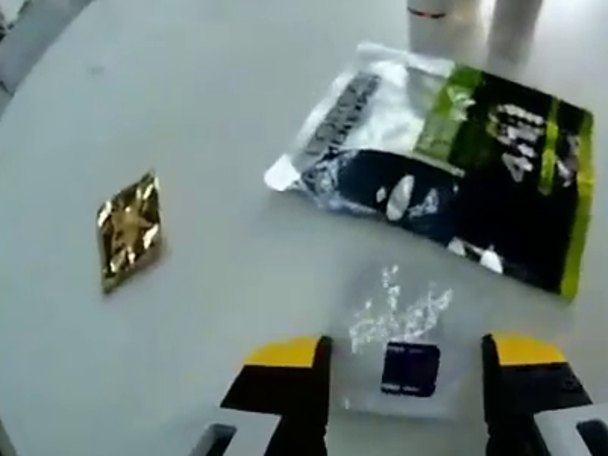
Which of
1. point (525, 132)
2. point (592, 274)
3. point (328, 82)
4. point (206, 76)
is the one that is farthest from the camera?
point (206, 76)

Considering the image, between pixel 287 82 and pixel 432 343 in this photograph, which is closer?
pixel 432 343

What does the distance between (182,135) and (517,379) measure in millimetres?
218

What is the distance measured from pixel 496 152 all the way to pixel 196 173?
16.6cm

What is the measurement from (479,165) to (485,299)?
0.063 m

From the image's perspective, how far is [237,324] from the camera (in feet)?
0.472

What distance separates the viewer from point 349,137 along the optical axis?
0.520 feet

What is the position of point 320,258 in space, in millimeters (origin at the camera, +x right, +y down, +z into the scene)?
(7, 13, 144)

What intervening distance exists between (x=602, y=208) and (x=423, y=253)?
100 millimetres

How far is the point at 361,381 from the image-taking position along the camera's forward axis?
120mm

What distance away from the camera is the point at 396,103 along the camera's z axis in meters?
0.159

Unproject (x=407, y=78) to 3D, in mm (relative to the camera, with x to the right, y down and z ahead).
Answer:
(56, -87, 165)

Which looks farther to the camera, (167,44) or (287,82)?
(167,44)

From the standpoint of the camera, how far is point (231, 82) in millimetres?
208

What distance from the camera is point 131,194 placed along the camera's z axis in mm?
193

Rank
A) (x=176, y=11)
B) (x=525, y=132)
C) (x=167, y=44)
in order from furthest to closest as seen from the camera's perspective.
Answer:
(x=176, y=11) → (x=167, y=44) → (x=525, y=132)

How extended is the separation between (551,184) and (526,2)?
107 millimetres

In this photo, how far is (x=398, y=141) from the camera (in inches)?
5.87

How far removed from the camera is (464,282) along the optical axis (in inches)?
4.75

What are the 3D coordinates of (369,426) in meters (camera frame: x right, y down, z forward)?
(0.021, 0.082, 0.113)

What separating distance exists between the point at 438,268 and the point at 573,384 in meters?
0.078

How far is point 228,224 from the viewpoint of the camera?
164 mm

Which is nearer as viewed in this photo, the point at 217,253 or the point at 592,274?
the point at 592,274
